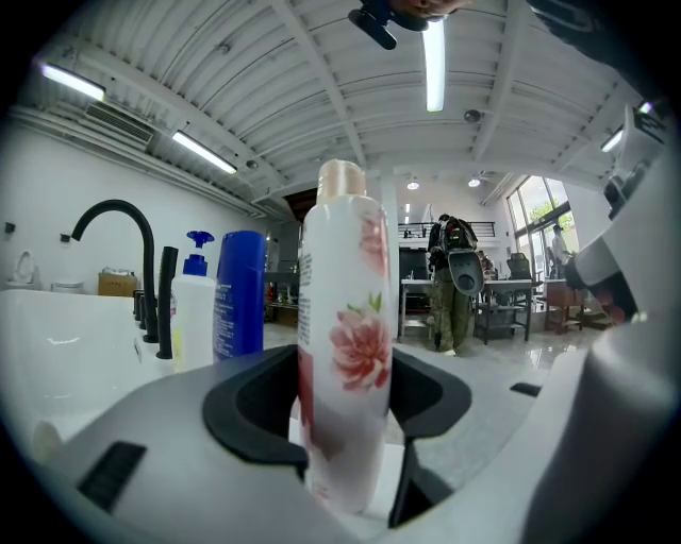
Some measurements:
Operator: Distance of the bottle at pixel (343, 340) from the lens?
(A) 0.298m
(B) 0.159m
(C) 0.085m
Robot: C
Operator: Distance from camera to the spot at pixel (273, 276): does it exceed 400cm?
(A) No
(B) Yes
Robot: A
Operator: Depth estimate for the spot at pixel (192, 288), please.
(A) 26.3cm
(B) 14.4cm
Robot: B
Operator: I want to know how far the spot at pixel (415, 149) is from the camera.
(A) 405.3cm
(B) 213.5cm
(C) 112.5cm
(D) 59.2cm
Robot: B
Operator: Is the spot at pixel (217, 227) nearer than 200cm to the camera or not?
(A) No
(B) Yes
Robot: A
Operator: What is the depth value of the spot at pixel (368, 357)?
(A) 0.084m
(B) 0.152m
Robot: A
